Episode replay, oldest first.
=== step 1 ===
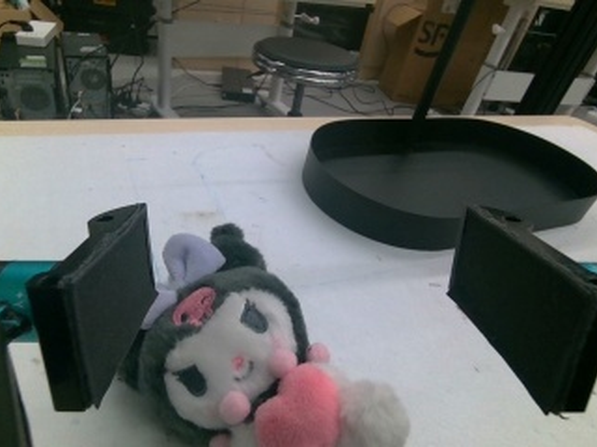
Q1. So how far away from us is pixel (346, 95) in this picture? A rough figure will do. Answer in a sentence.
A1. I'd say 2.6 m.

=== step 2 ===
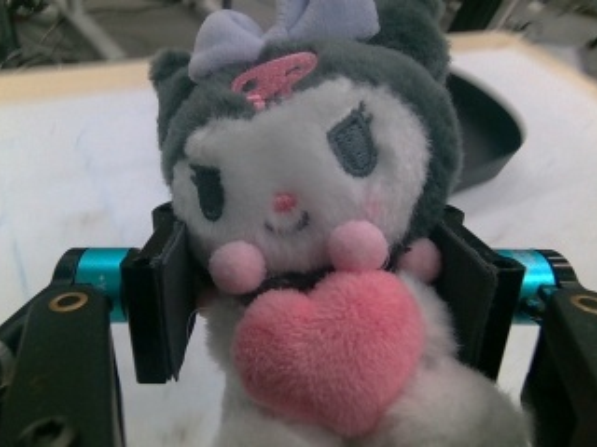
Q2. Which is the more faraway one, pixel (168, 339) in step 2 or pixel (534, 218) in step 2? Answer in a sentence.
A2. Pixel (534, 218) in step 2 is deeper.

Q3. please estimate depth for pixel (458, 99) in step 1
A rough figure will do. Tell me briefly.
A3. Approximately 2.7 m.

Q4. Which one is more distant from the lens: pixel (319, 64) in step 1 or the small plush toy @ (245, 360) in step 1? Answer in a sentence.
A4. The farther one is pixel (319, 64) in step 1.

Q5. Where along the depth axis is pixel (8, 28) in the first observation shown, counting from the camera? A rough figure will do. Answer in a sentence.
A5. I'd say 1.3 m.

